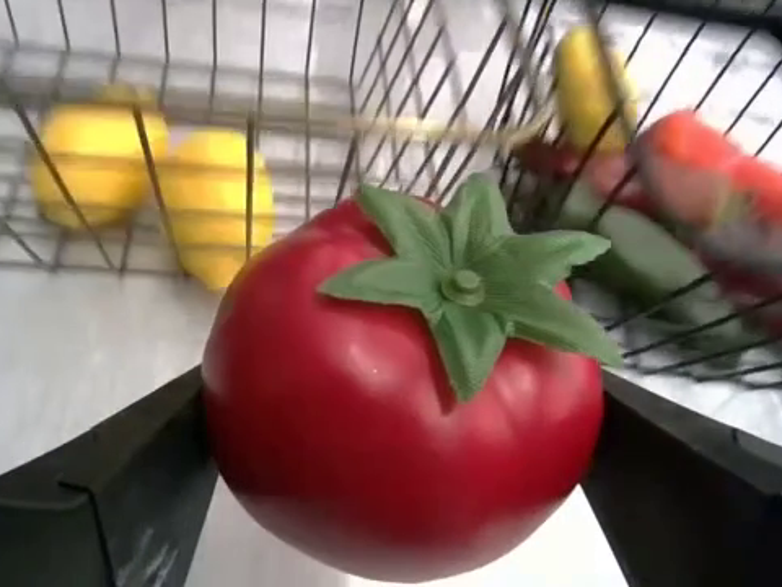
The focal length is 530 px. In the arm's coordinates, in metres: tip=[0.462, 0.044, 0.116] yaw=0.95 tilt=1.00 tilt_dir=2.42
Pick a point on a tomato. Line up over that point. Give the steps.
Tomato: pixel (404, 383)
Where the gripper would land: (394, 389)
Error right in the picture ≈ -0.007 m
Error up in the picture ≈ -0.016 m
Picture right, in the arm's axes = (cos(yaw), sin(yaw)) = (cos(0.95), sin(0.95)) = (0.582, 0.813)
Picture up, in the arm's axes = (-sin(yaw), cos(yaw)) = (-0.813, 0.582)
Move = error right × picture right + error up × picture up = -0.007 × (0.582, 0.813) + (-0.016) × (-0.813, 0.582) = (0.009, -0.015) m
Goal = tip + move = (0.462, 0.044) + (0.009, -0.015) = (0.471, 0.029) m
Distance to move = √(0.009² + (-0.015)²) = 0.017 m
Lined up before moving (within 0.02 m)? 0.017 < 0.02, so yes
